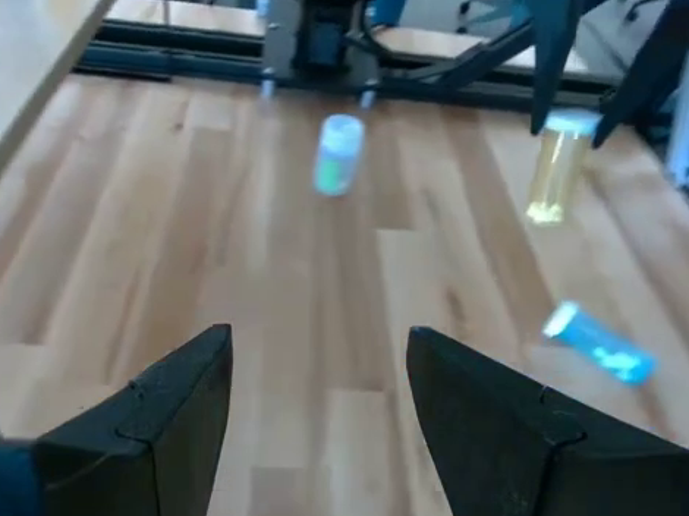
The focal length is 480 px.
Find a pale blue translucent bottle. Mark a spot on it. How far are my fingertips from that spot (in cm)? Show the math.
Where the fingertips would meet: pixel (330, 349), depth ≈ 11.0 cm
Pale blue translucent bottle: pixel (343, 128), depth ≈ 36.7 cm
Ahead = object depth − fingertip depth = 36.7 − 11.0 = 25.7 cm
Right of the fingertips ≈ 3.5 cm
Down from the fingertips ≈ -12.6 cm
Distance = √(ahead² + right² + down²) = √(25.7² + 3.5² + (-12.6)²) = 28.8 cm
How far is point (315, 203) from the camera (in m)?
0.396
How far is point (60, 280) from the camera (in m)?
0.320
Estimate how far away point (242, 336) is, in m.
0.307
